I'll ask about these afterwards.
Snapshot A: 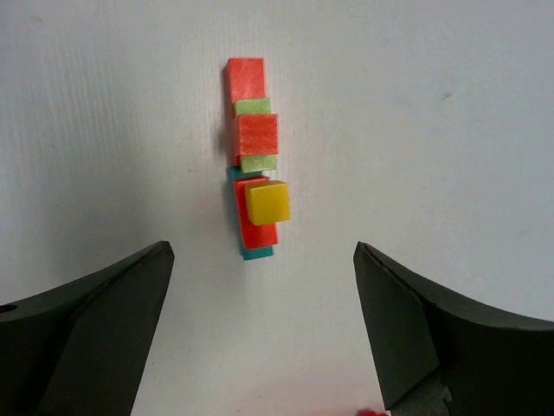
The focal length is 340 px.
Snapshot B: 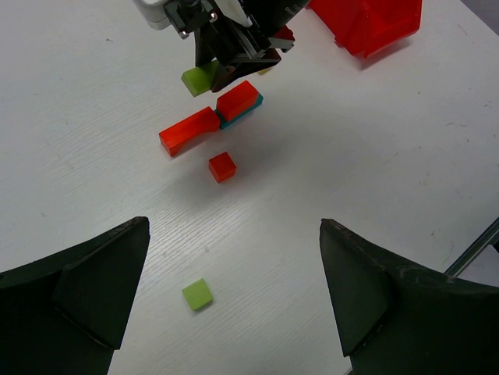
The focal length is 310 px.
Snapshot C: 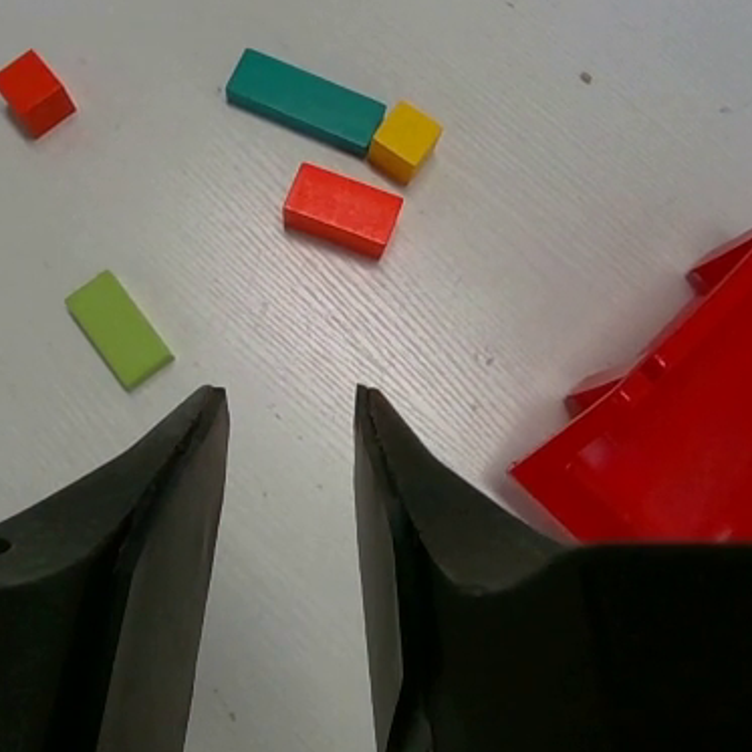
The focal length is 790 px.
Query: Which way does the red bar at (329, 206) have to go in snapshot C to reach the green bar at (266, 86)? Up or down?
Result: up
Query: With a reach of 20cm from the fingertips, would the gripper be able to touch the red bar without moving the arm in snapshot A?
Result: yep
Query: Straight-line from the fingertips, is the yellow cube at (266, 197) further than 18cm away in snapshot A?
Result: nope
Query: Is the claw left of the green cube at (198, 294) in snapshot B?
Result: nope
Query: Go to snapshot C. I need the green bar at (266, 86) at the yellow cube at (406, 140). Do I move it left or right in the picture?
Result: right
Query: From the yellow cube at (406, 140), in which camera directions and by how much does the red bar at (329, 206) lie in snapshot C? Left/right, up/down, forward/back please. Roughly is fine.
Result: 4cm to the left, 3cm down, 1cm back
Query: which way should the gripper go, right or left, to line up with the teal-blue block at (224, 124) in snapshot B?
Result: left
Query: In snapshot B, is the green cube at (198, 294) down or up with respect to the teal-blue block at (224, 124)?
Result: down
